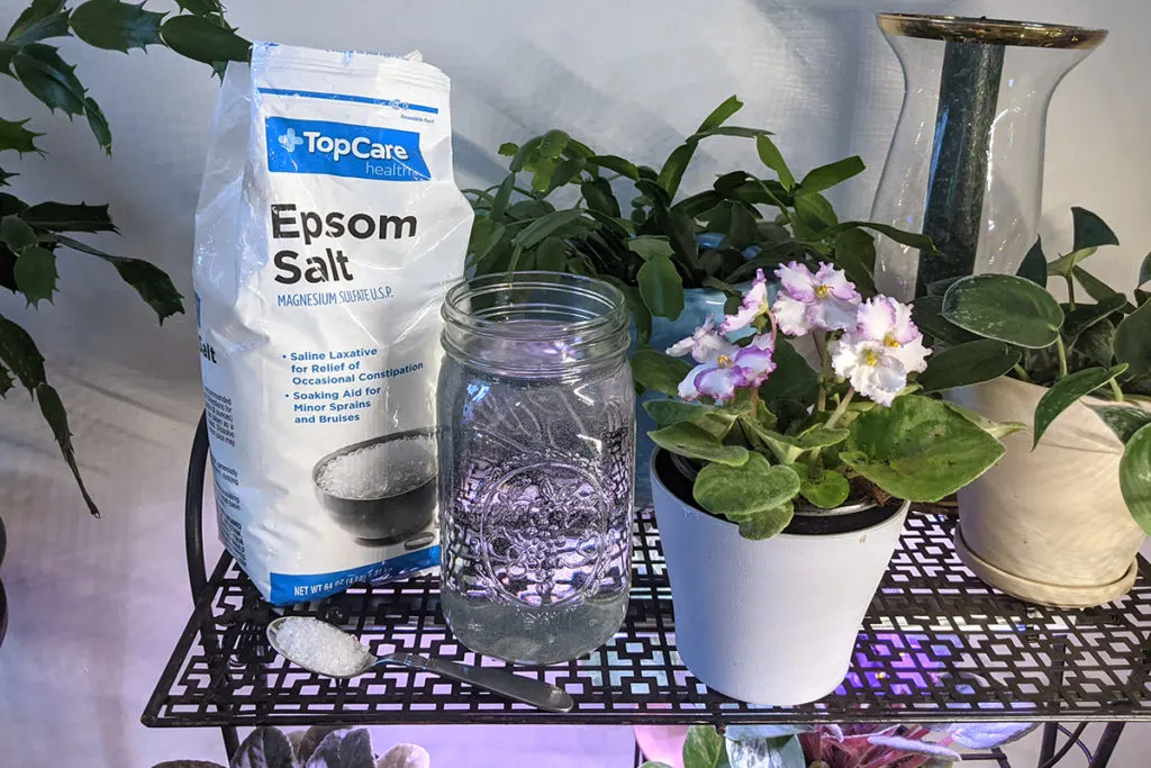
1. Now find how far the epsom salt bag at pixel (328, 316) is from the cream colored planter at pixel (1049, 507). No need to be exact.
Measured point to point, the cream colored planter at pixel (1049, 507) and the epsom salt bag at pixel (328, 316) are 37 centimeters apart.
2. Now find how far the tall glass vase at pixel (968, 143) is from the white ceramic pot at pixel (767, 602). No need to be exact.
Measured point to point, the white ceramic pot at pixel (767, 602) and the tall glass vase at pixel (968, 143) are 31 centimeters apart.
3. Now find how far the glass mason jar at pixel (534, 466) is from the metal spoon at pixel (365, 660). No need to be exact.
Measured point to point, the metal spoon at pixel (365, 660) and the glass mason jar at pixel (534, 466) are 13 centimeters apart.
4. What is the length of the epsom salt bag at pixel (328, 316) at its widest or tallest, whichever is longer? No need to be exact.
The estimated length of the epsom salt bag at pixel (328, 316) is 26 centimeters.
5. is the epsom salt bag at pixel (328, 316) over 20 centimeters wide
no
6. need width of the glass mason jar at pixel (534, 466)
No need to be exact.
The glass mason jar at pixel (534, 466) is approximately 9 centimeters in width.
